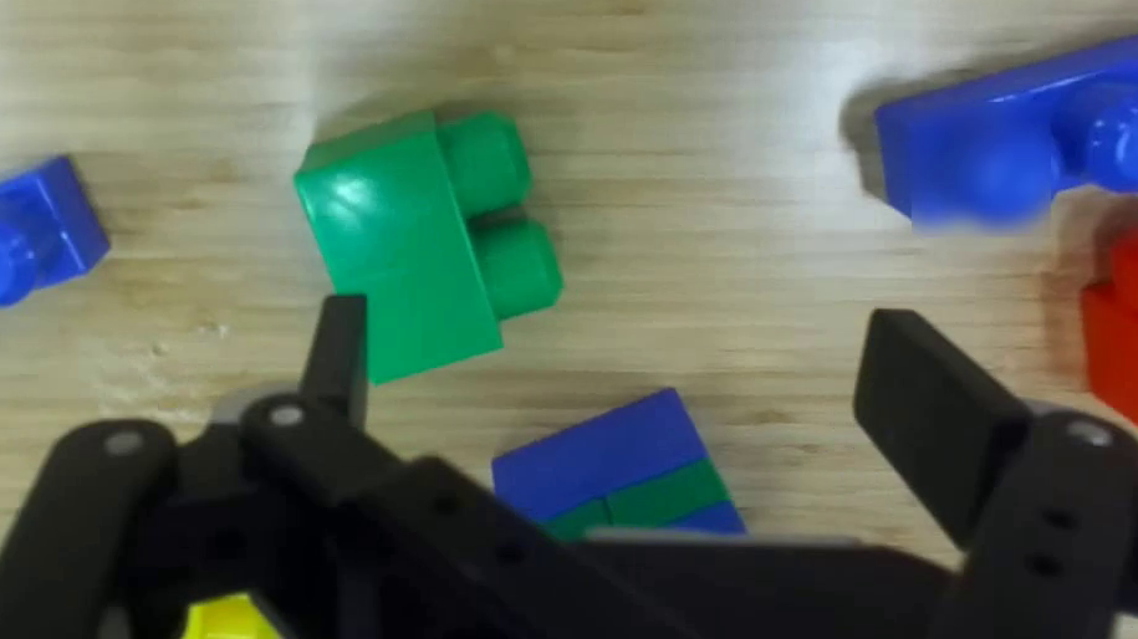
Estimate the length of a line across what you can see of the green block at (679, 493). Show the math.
True size: about 3.2 cm
Edges: (612, 518), (721, 479)
Apparent size = sqrt((721 - 612)^2 + (518 - 479)^2) = 116 px
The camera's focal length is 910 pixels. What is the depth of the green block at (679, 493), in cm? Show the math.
Depth = focal length * true size / apparent size = 910 * 3.2 / 116 = 25.1 cm
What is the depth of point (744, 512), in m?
0.309
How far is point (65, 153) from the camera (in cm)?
26.0
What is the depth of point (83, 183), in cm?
26.3
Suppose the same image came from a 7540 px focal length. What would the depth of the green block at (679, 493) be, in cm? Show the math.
Depth = focal length * true size / apparent size = 7540 * 3.2 / 116 = 208.0 cm
